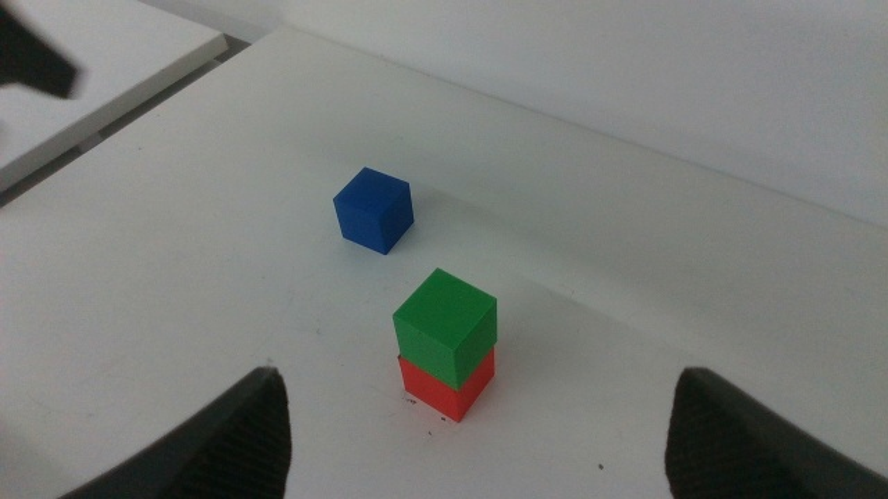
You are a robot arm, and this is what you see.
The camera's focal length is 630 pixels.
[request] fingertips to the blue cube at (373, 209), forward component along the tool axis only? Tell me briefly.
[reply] About 41.6cm along the axis.
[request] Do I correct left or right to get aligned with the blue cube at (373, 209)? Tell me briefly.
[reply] Left for the blue cube at (373, 209).
